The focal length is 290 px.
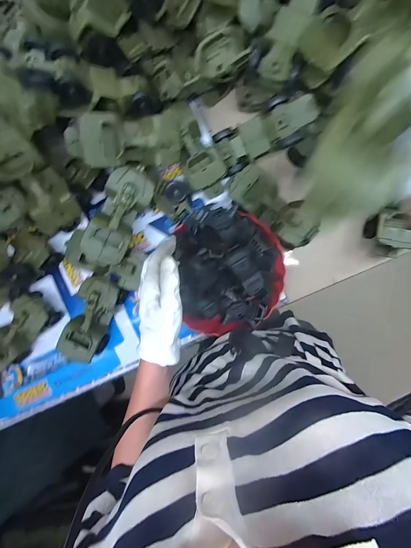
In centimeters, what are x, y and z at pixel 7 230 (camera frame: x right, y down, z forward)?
(-35.1, -7.6, 50.7)

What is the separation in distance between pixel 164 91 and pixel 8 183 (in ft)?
1.04

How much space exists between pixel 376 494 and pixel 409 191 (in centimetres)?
26.4

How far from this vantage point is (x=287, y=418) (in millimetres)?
239

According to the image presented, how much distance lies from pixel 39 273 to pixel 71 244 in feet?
0.37

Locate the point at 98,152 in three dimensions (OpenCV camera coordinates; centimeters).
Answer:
(-17.3, -19.6, 46.0)

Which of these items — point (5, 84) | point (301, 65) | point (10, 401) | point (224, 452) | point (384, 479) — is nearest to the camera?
point (384, 479)

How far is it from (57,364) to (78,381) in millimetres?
62

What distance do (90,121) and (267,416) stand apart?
460 mm

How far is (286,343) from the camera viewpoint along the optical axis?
1.414 feet

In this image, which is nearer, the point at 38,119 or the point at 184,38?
the point at 38,119

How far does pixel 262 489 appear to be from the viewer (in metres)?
0.20

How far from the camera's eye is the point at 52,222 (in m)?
0.53

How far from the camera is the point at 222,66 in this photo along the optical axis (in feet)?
1.53

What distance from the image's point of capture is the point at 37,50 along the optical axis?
0.48 meters

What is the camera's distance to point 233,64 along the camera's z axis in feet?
1.53

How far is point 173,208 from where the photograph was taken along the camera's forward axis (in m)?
0.55

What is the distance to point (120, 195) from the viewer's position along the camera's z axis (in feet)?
1.63

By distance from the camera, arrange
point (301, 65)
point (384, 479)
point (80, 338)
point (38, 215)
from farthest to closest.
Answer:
point (80, 338) > point (38, 215) > point (301, 65) > point (384, 479)

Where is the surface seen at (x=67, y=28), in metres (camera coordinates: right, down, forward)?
(-0.229, -0.407, 0.475)

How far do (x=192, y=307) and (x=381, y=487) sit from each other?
41.1 centimetres

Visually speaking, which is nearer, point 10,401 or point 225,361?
point 225,361

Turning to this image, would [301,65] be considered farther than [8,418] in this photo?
No
